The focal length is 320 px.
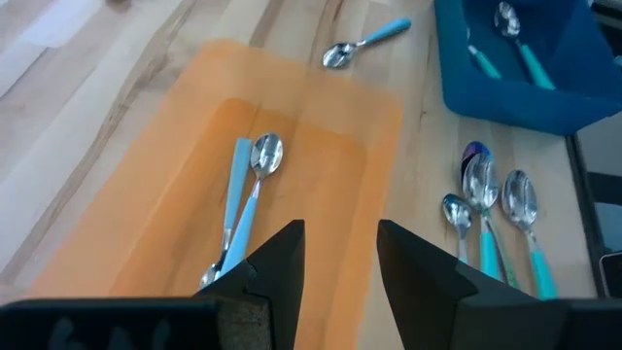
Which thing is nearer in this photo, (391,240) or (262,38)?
(391,240)

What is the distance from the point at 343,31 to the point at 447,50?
0.441 ft

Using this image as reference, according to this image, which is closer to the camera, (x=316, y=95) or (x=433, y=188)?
(x=433, y=188)

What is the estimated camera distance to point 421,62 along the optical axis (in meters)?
0.410

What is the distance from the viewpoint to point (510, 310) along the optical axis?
0.045m

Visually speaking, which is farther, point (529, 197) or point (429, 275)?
point (529, 197)

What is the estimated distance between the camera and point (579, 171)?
36.5 centimetres

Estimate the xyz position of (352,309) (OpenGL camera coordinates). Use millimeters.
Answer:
(32, -108, -258)

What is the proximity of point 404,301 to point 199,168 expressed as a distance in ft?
0.827

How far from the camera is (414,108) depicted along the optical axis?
371 mm

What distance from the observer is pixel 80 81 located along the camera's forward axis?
1.042 feet

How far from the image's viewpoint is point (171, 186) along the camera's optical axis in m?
0.283

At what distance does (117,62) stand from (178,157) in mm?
140

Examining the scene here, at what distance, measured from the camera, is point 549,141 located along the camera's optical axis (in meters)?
0.381

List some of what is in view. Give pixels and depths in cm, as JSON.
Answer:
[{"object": "light-blue spoon", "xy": [364, 44], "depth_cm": 40.5}, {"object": "orange tray", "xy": [378, 126], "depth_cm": 35.0}]

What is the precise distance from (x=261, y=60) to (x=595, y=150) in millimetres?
421

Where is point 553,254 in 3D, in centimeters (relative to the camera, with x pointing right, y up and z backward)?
(23.9, -7.6, -31.1)

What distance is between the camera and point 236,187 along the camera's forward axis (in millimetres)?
282
